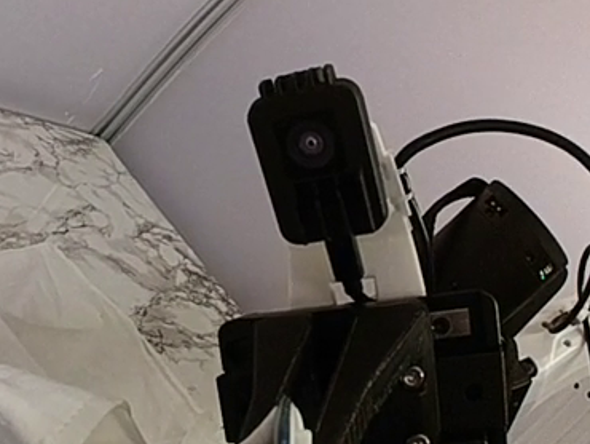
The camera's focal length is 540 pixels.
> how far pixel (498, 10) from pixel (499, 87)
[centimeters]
~12.4 centimeters
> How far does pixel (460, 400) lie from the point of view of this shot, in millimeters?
~168 millimeters
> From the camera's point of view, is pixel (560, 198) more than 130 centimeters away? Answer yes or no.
No
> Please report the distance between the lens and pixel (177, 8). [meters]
~0.793 meters
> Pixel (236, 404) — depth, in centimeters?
~18.2 centimeters
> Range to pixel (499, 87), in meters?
~0.725 meters
